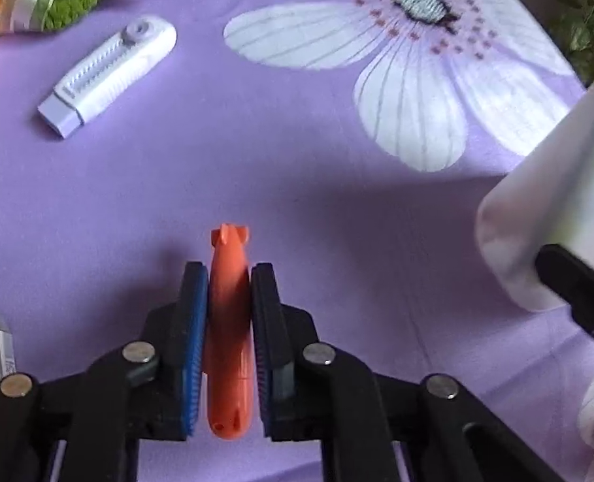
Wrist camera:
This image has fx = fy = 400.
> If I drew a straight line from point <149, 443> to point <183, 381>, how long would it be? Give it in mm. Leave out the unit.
71
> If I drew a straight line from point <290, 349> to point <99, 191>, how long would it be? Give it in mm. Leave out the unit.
111
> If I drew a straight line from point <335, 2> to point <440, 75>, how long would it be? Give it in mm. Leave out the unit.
76
